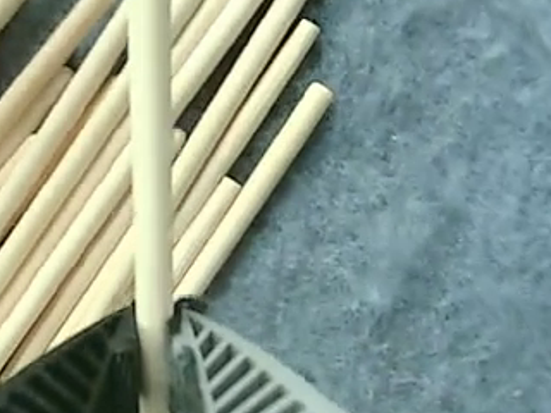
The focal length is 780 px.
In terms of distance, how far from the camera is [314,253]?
174 mm

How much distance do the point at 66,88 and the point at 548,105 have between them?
10.3cm

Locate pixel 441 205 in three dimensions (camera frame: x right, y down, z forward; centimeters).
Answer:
(3.5, 0.0, 17.1)

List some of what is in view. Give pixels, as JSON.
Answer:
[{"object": "single chopstick", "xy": [152, 57]}]

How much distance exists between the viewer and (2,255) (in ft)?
0.562

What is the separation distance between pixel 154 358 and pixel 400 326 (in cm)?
6.2

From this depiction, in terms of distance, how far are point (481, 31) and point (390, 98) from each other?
2.2 cm

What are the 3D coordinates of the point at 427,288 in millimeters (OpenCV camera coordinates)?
(32, 17, 172)

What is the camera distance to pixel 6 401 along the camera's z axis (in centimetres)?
10.5

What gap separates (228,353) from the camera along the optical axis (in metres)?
0.121

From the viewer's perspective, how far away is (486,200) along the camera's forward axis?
170 millimetres

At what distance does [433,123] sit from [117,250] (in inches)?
2.89

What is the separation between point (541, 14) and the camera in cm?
16.8

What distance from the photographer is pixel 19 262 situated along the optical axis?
0.563 ft

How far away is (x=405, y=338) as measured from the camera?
0.567 ft
